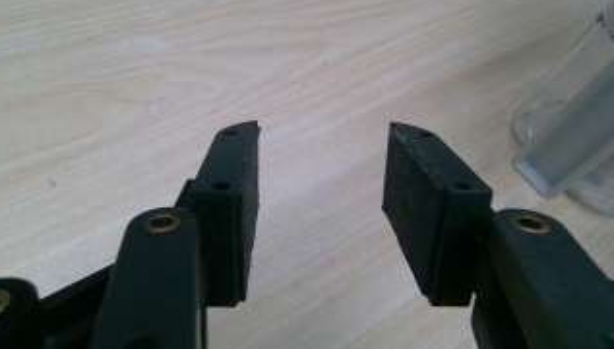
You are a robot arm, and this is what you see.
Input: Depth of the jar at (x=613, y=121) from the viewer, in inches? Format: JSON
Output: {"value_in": 5.7}
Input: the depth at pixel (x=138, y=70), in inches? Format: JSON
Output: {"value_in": 7.8}
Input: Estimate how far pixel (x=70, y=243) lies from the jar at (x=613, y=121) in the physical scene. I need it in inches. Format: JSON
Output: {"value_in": 7.6}
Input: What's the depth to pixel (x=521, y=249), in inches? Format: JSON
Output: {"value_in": 2.7}
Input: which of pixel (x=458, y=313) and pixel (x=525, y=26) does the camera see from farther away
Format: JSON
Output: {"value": "pixel (x=525, y=26)"}
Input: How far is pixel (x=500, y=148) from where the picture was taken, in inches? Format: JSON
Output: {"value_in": 8.4}
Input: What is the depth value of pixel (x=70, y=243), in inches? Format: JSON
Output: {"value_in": 5.8}
